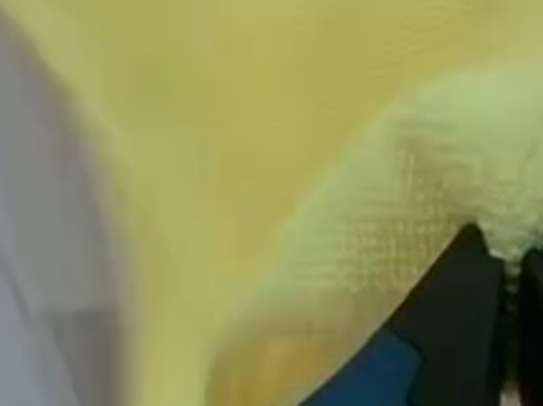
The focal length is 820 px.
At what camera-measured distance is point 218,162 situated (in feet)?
0.68

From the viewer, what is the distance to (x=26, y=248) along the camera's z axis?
263 millimetres

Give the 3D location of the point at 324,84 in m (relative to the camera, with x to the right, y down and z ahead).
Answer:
(0.013, -0.028, 0.189)

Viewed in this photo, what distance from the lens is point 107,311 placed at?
25.6 cm

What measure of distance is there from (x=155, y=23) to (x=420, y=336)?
147 mm

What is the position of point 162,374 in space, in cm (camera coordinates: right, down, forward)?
(-2.9, 4.7, 24.4)

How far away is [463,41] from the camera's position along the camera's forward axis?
17.1cm

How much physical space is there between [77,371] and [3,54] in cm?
9.8

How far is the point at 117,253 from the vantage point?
24.7 centimetres

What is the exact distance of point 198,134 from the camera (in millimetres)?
206

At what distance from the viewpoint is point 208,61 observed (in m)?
0.20

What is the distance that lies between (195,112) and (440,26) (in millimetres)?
65

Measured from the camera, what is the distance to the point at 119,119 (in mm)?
212

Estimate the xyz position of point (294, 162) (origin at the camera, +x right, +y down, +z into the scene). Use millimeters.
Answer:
(6, -10, 197)

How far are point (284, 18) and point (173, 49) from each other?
3.0 cm

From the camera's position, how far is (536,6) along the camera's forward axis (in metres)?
0.16

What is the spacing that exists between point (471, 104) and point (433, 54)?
6.9 centimetres
